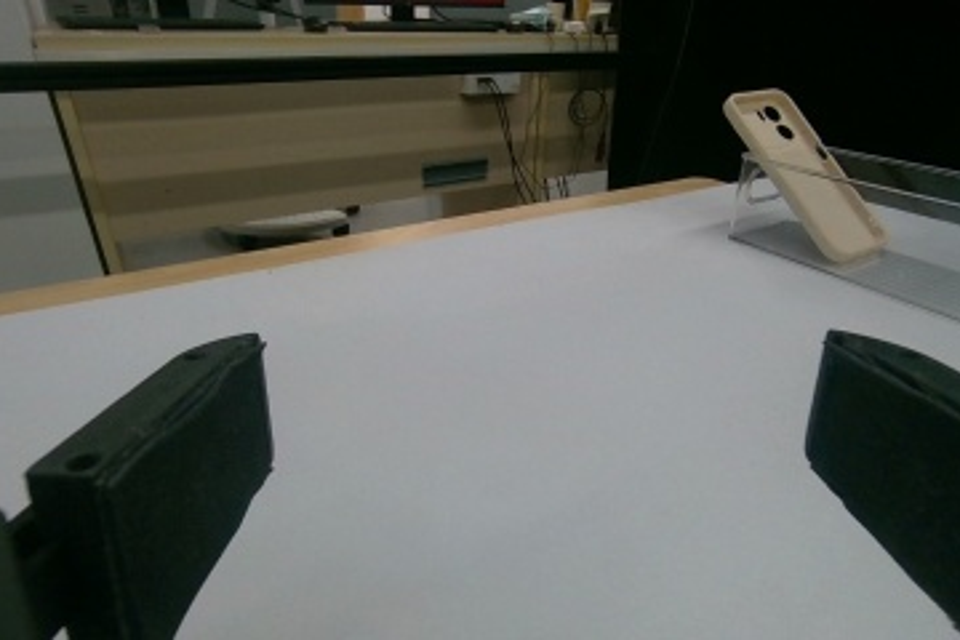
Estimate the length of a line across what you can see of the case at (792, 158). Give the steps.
True size: about 17.5 cm
Edges: (741, 90), (865, 257)
Size in pixels = sqrt((865 - 741)^2 + (257 - 90)^2) = 208 px
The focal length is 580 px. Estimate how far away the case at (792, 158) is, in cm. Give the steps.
Depth = focal length * true size / size in pixels = 580 * 17.5 / 208 = 48.8 cm
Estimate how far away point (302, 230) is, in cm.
209.3
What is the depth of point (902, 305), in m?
0.40
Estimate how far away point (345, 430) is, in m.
0.27
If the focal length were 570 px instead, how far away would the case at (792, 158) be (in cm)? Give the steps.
Depth = focal length * true size / size in pixels = 570 * 17.5 / 208 = 48.0 cm
